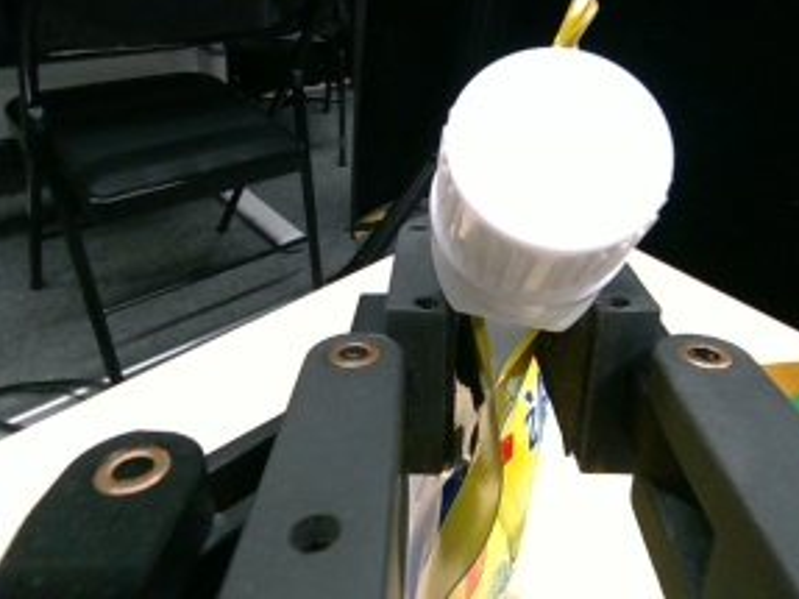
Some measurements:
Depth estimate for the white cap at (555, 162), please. 0.066 meters
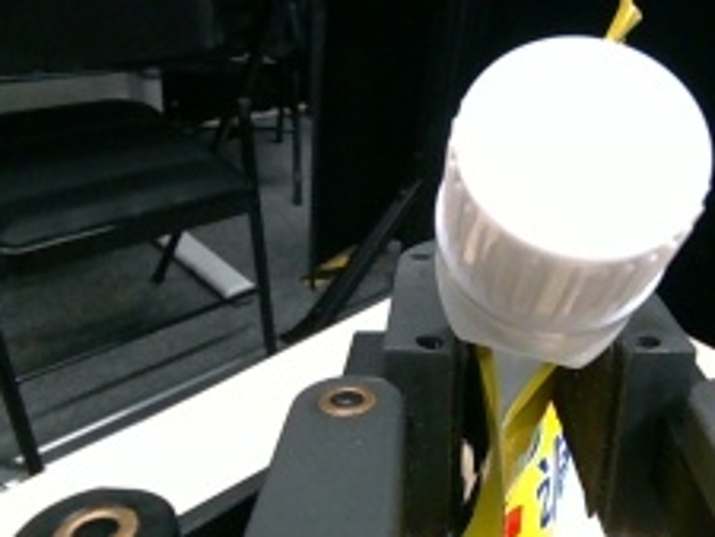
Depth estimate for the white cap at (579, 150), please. 0.066 meters
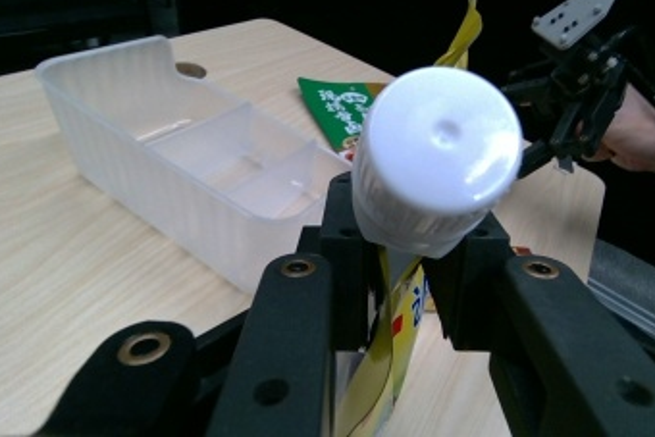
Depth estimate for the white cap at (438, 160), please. 0.065 meters
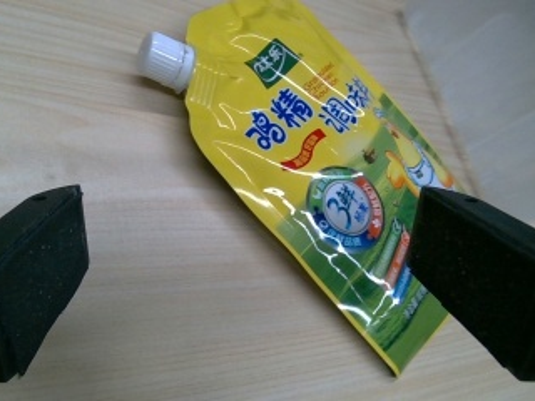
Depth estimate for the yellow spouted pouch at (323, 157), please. 0.178 meters
